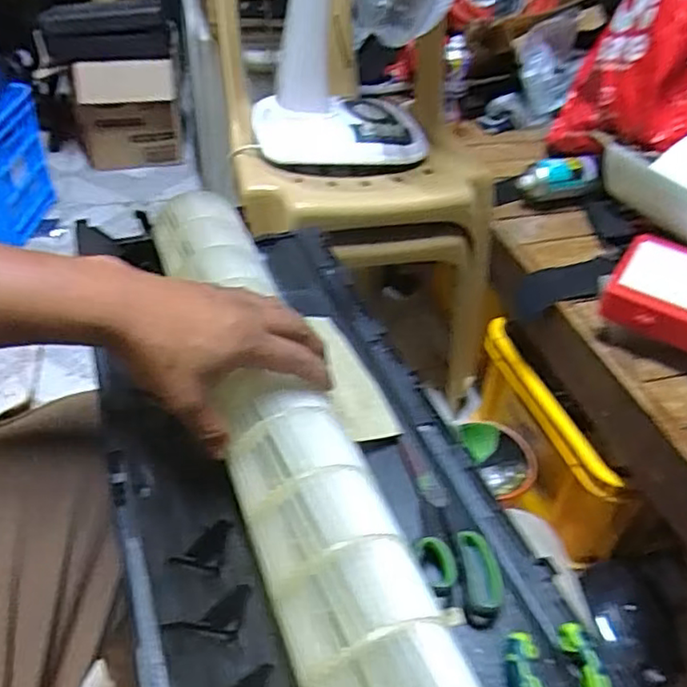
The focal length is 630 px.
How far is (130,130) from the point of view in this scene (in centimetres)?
186.0

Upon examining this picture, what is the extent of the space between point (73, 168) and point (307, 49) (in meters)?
1.123

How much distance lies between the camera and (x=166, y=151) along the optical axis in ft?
6.389

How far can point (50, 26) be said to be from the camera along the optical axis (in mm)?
1779

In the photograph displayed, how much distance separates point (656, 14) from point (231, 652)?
98.6 centimetres

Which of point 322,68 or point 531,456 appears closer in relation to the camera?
point 531,456

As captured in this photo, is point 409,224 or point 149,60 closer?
point 409,224

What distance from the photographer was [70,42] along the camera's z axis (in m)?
1.763

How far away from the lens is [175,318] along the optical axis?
421mm

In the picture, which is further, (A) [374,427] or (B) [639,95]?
(B) [639,95]

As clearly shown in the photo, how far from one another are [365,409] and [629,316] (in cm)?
37.5

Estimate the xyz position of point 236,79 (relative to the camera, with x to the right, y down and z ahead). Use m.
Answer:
(-0.230, -0.570, 1.368)

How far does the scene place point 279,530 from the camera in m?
0.420

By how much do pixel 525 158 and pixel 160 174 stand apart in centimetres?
114.0

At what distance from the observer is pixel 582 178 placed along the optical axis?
3.357 ft

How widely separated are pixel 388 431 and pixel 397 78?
41.52 inches

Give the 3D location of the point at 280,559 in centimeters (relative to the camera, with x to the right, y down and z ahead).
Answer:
(-3.9, 13.6, 40.3)

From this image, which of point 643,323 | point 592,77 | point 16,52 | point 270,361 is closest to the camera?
point 270,361

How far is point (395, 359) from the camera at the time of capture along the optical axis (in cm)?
64.8

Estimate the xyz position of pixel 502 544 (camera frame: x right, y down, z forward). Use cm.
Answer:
(12.4, 15.6, 49.1)

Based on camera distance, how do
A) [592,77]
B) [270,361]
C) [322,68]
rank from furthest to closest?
[322,68] → [592,77] → [270,361]

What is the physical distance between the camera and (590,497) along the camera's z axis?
0.854m

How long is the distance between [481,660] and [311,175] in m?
0.720
